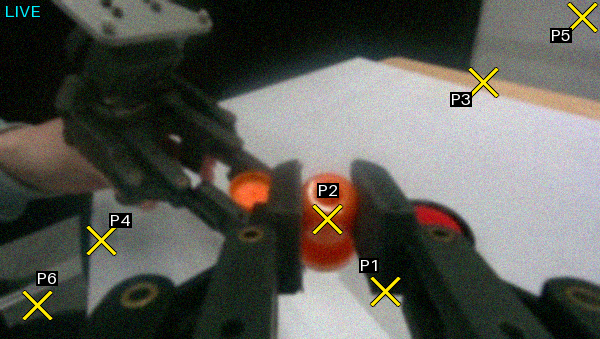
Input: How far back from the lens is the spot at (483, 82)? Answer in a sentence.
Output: The spot at (483, 82) sits 48.4 centimeters from the camera.
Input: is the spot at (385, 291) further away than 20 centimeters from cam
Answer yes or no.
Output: No
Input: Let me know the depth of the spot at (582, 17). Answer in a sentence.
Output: The depth of the spot at (582, 17) is 125.6 centimeters.
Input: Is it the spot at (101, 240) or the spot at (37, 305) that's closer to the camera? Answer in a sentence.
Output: Between the spot at (101, 240) and the spot at (37, 305), the one that comes first in depth is the spot at (101, 240).
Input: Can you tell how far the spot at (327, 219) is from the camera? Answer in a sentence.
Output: The spot at (327, 219) lies at roughly 9.1 centimeters from the camera.
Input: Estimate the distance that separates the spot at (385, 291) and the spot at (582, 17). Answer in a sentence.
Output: The segment joining the spot at (385, 291) and the spot at (582, 17) has a length of 176.5 centimeters.
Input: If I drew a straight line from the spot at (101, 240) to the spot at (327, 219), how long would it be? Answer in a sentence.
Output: Between the spot at (101, 240) and the spot at (327, 219), the distance is 26.7 centimeters.
